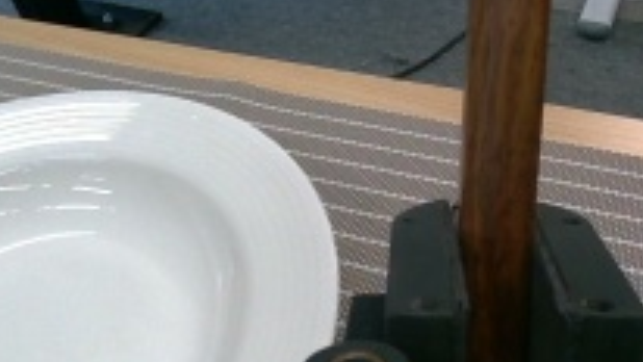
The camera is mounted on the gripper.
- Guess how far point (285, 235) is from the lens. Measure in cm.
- 22.8 cm
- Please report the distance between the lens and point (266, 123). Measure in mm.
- 323 mm
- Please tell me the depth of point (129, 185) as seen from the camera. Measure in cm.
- 27.2 cm
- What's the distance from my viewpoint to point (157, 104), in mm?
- 284 mm
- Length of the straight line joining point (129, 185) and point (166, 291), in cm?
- 4.7 cm
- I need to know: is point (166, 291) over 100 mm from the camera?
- yes
